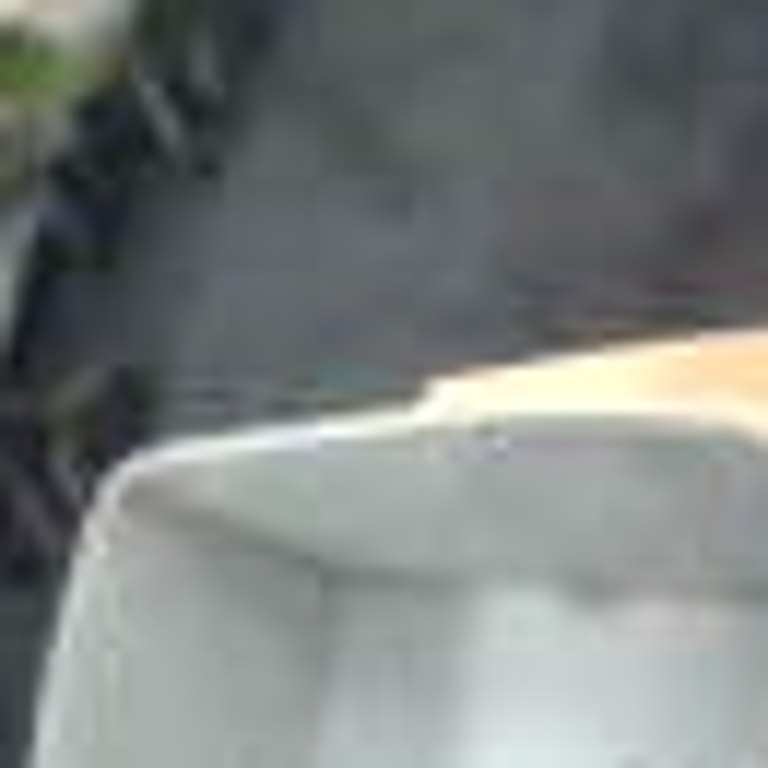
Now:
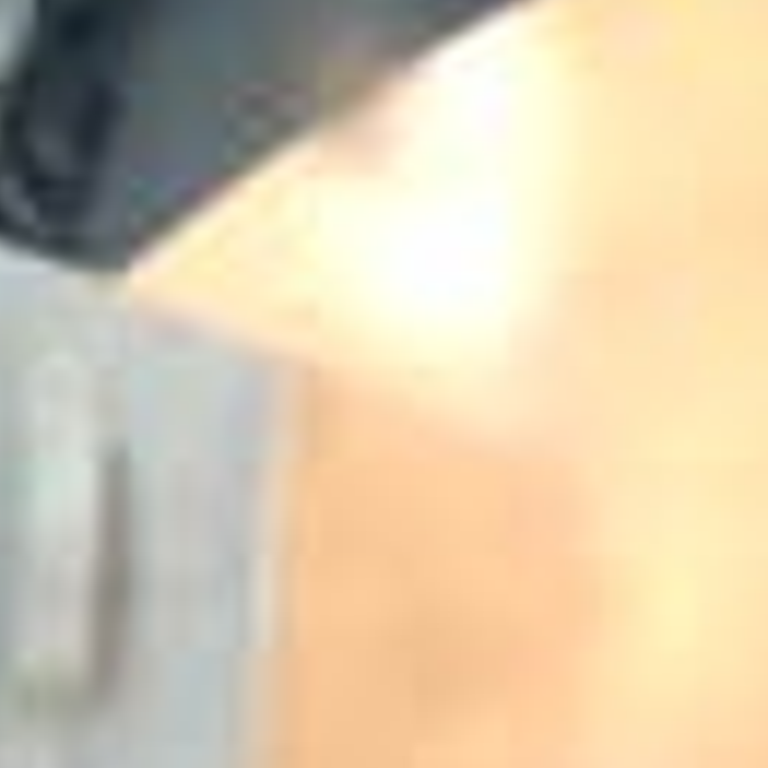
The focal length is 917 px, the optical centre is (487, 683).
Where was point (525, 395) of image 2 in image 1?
out of view
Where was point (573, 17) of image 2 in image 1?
out of view
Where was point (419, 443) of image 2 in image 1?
out of view
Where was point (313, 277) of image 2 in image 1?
out of view
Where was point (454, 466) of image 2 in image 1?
out of view
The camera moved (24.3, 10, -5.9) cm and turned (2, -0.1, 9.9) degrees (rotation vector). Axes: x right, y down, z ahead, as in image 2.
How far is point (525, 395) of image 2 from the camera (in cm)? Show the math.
In image 1: out of view, so can't triangulate
Depth by eye ≈ 30.4 cm
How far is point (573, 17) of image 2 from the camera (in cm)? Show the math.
In image 1: out of view, so can't triangulate
Depth by eye ≈ 30.9 cm
